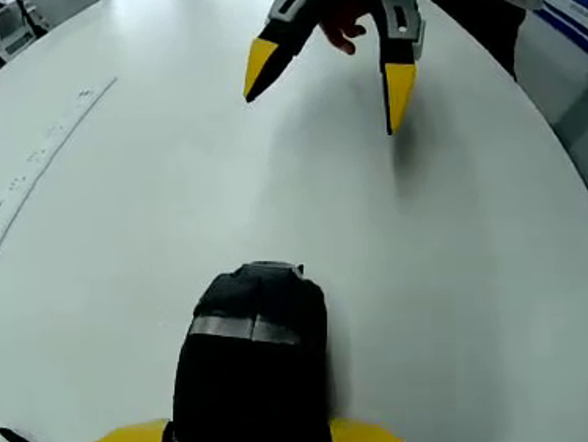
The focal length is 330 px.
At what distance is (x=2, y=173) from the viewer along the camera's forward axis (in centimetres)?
28.0

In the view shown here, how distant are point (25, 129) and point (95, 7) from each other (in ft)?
2.95

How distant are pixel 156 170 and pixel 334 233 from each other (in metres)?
0.15

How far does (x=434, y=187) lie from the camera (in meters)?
0.24

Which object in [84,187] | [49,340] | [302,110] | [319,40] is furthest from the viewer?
[319,40]

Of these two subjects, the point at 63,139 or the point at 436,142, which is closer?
the point at 436,142

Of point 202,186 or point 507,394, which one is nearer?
point 507,394

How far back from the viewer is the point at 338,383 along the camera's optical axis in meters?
0.16

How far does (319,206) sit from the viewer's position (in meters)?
0.23

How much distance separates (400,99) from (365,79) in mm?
167

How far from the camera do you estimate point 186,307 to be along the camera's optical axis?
0.18 m

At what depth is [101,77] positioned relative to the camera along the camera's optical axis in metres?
0.39

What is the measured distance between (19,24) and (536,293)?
139.61 inches

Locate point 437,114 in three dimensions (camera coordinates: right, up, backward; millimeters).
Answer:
(145, 109, -302)

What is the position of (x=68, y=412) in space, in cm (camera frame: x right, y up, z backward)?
(-13.0, -11.0, -13.8)

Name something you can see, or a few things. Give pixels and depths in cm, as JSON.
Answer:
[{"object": "tape measure", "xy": [250, 378], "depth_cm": 7.7}]

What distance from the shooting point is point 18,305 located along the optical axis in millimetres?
179

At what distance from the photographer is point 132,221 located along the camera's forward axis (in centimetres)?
22.4
